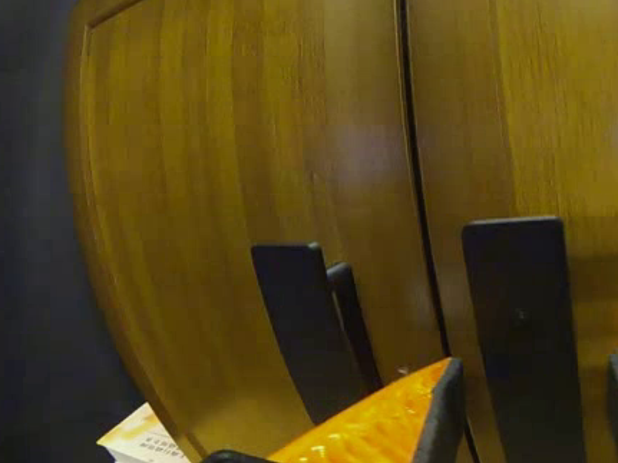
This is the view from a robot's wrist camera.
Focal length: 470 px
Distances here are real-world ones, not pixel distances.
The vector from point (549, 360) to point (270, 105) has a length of 153mm.
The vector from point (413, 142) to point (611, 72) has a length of 74mm.
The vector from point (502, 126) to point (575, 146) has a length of 26mm.
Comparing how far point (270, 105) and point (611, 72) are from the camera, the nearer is point (611, 72).
